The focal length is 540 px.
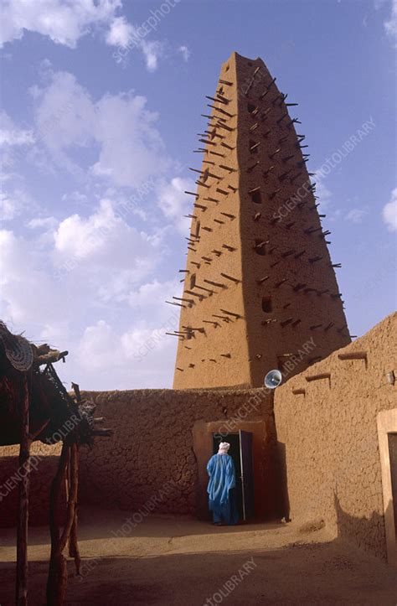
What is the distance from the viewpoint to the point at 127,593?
6039mm

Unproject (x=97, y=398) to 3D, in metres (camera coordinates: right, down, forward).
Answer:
(-2.43, 2.30, 12.90)

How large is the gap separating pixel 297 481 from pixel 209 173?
43.7 feet

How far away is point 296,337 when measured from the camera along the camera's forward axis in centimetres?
1773

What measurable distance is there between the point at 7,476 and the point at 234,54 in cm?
1861

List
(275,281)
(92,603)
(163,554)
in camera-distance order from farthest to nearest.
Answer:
(275,281)
(163,554)
(92,603)

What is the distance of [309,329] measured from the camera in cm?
1822

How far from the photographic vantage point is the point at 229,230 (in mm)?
18766

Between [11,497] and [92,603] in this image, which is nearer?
[92,603]

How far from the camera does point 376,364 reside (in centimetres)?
672

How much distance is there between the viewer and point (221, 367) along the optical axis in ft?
57.1

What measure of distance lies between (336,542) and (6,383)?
5679mm

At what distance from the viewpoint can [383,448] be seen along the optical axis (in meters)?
6.46

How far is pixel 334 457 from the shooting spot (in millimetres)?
8336

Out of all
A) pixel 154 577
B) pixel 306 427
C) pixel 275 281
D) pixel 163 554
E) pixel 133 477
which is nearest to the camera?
pixel 154 577

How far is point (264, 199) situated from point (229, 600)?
1544cm

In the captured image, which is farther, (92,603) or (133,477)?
(133,477)

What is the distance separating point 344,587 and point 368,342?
2.88 m

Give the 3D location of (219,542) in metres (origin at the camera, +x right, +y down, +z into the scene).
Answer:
(0.37, 4.15, 9.30)

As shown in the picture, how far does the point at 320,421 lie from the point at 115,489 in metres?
5.49

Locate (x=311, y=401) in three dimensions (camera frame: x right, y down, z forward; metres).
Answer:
(2.04, 1.78, 9.72)

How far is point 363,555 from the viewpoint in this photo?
697cm

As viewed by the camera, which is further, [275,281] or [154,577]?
[275,281]
